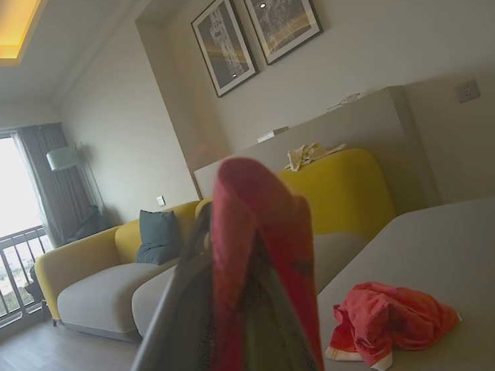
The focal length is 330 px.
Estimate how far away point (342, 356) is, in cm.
54.6
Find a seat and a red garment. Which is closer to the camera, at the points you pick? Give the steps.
Seat: pixel (476, 255), depth ≈ 70.9 cm
Red garment: pixel (382, 325), depth ≈ 51.0 cm
Comparison: 51.0 < 70.9
Closer: red garment
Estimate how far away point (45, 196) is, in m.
3.214
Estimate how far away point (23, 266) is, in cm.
311.9
